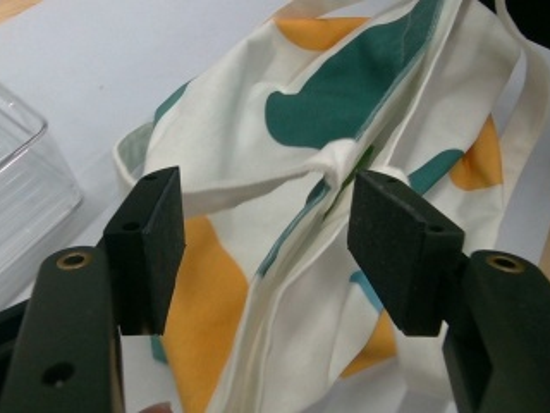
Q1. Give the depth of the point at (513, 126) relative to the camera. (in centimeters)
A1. 30.8 centimeters

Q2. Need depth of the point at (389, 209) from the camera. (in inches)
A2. 3.7 inches

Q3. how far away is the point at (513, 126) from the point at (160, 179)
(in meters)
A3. 0.306 meters

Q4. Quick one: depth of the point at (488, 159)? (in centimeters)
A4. 29.3 centimeters

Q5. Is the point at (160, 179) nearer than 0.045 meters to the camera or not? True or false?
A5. false

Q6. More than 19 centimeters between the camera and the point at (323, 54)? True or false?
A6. true

